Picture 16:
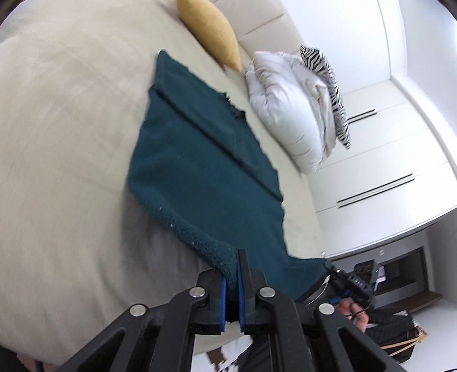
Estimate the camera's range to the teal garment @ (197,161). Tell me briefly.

Estimated at 11.6 in.

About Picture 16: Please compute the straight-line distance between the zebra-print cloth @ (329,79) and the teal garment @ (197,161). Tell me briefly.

Straight line: 30.8 in.

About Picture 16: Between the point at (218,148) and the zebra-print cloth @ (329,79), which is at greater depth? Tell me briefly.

Looks like the zebra-print cloth @ (329,79).

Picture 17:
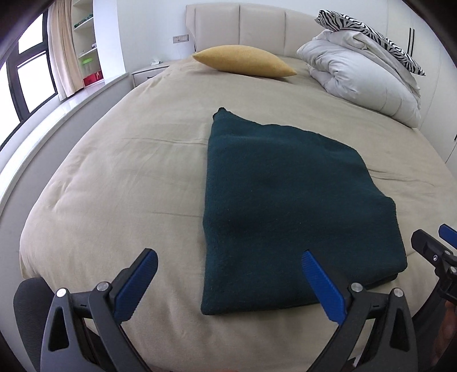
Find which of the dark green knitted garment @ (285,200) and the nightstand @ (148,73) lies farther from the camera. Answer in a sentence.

My answer is the nightstand.

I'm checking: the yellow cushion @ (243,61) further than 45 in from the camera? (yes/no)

No.

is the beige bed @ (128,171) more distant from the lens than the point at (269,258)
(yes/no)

Yes.

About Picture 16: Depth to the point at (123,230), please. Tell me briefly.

6.1 in from the camera.

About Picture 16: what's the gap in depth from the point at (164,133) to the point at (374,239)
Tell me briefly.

by 48.9 in

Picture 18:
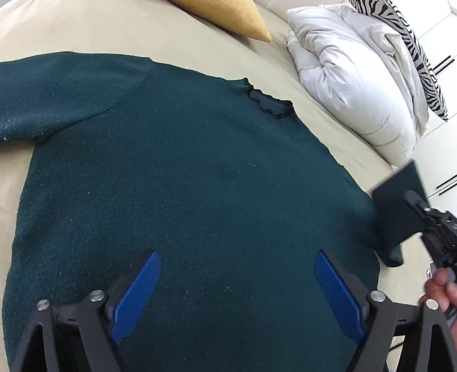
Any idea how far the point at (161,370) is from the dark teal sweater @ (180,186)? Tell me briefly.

Around 5.5 in.

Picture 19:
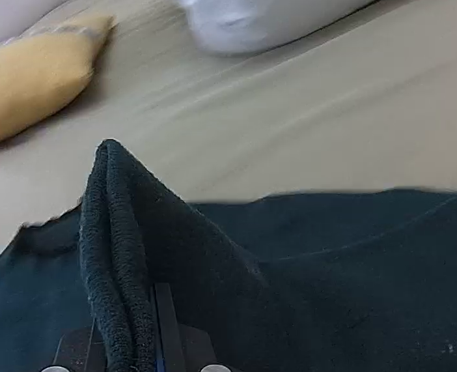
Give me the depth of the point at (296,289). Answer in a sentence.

It's 6.8 in away.

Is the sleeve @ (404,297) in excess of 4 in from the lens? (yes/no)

Yes.

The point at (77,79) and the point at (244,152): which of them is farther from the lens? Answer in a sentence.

The point at (77,79) is further away.

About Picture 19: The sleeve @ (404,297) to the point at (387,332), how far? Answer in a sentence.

They're about 0.7 in apart.

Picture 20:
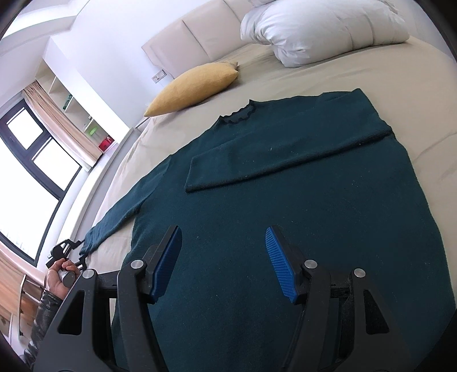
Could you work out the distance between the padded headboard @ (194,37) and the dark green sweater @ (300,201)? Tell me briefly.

Somewhere around 74.6 in.

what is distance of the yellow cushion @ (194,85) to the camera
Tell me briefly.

25.1 in from the camera.

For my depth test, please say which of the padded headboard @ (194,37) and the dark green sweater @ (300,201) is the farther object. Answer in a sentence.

The padded headboard is the farther one.

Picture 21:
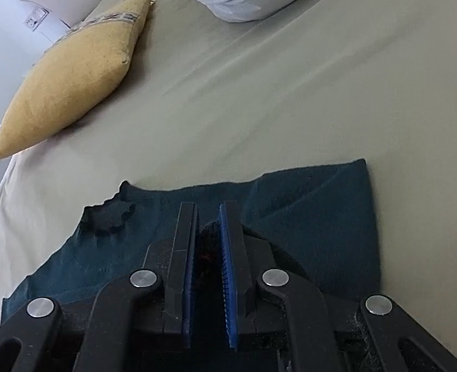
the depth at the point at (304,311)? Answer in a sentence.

I'd say 2.9 in.

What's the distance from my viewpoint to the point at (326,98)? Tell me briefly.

Roughly 11.4 in from the viewpoint.

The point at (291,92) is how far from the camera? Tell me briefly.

12.6 in from the camera.

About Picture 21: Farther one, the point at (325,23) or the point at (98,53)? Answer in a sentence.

The point at (98,53) lies farther out.

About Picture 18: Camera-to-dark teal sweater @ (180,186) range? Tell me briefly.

Estimated at 6.8 in.

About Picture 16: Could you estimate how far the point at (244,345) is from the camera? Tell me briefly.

About 9.9 in.

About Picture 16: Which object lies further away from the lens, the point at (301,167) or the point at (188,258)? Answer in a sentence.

That would be the point at (301,167).

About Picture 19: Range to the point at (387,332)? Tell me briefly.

5.7 in or so.

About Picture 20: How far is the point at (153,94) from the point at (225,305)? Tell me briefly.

Roughly 99.8 in in a straight line.

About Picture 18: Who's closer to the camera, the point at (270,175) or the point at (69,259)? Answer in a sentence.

The point at (69,259) is nearer.

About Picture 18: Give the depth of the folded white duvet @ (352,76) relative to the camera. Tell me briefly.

Around 16.7 in.

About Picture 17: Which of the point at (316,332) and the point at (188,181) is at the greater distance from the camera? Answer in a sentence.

The point at (188,181) lies farther out.

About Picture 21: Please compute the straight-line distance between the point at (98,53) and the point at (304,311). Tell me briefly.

Around 26.6 in, point to point.

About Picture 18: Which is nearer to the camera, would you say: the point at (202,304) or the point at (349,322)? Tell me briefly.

The point at (349,322), it seems.

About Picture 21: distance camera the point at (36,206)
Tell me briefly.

Roughly 23.2 in.

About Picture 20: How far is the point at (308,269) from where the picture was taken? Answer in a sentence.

It's roughly 2.7 in from the lens.

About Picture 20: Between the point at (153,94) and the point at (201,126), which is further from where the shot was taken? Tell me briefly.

the point at (153,94)

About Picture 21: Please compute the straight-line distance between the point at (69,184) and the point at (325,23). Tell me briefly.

About 18.6 in.

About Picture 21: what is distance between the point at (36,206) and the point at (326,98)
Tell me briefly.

Around 22.4 in.

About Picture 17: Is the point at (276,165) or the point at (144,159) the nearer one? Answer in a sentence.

The nearer one is the point at (276,165).

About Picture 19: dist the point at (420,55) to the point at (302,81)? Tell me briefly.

Around 3.6 in.

